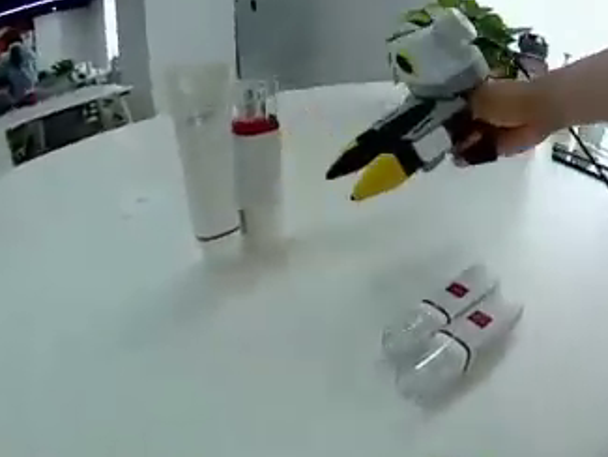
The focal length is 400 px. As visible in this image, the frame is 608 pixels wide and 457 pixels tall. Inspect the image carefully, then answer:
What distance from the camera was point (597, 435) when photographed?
0.18 m

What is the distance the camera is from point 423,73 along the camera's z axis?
328mm

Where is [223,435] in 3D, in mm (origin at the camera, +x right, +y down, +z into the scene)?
(-49, 120, 206)

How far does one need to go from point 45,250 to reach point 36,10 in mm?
6329

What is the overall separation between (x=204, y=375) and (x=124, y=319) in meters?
0.10

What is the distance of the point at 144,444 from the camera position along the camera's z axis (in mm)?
197

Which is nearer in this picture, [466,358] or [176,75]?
[466,358]

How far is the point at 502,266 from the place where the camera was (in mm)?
360

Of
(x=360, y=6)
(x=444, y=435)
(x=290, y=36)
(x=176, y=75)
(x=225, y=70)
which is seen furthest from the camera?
(x=290, y=36)

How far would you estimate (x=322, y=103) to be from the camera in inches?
42.63

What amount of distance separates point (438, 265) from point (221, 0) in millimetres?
2829

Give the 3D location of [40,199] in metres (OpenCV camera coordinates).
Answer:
(-0.448, -0.068, 0.568)

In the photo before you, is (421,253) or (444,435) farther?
(421,253)

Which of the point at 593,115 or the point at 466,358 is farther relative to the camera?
the point at 593,115

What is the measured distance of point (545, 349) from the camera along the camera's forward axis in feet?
0.85

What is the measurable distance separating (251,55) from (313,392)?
370.4cm

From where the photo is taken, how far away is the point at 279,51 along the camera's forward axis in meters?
3.24

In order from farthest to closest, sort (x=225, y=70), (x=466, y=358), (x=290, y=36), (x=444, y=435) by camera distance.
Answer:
(x=290, y=36)
(x=225, y=70)
(x=466, y=358)
(x=444, y=435)

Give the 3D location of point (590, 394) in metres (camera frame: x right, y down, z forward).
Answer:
(0.210, 0.111, 0.214)

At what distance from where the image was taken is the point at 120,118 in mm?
2754

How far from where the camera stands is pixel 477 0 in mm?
2025

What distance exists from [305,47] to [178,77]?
3.10 metres

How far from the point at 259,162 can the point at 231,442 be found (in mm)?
231
